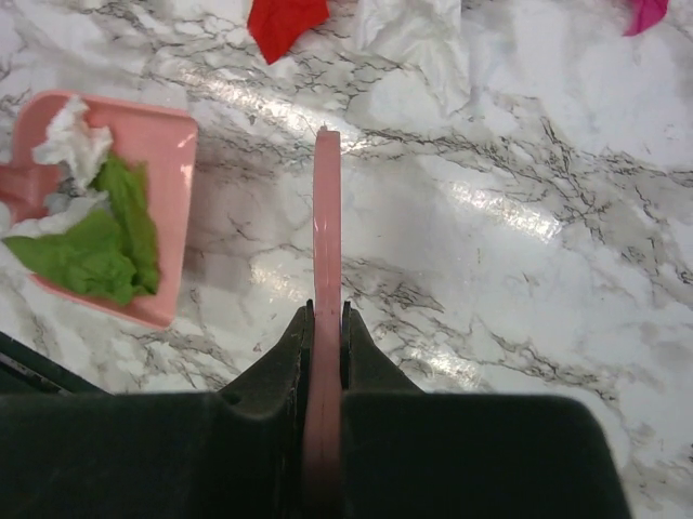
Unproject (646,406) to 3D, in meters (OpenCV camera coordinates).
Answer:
(0.219, 0.106, 0.309)

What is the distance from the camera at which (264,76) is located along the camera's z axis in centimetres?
32.4

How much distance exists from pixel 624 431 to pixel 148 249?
1.208 feet

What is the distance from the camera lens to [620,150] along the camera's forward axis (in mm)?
291

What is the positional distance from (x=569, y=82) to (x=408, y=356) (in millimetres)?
228

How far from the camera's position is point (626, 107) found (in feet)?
0.94

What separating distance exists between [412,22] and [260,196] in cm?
16.6

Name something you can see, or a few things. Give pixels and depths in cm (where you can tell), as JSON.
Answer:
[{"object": "magenta scrap", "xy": [646, 14]}, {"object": "pink brush", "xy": [326, 216], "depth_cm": 14.5}, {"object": "red scrap", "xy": [284, 22], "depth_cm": 30.7}]

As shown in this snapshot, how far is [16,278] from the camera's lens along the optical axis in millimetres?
383

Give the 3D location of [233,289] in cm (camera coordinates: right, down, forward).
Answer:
(-9.5, 2.3, 35.0)

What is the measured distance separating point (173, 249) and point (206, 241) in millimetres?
62

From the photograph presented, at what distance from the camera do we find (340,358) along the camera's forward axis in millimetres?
99

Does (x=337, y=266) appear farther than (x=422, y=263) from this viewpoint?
No

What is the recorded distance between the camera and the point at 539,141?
298 mm

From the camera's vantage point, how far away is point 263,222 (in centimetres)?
33.8

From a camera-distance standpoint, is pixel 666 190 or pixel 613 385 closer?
pixel 666 190

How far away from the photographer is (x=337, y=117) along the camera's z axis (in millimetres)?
319

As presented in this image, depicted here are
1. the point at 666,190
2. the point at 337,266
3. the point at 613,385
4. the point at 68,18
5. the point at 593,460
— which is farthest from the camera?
the point at 68,18
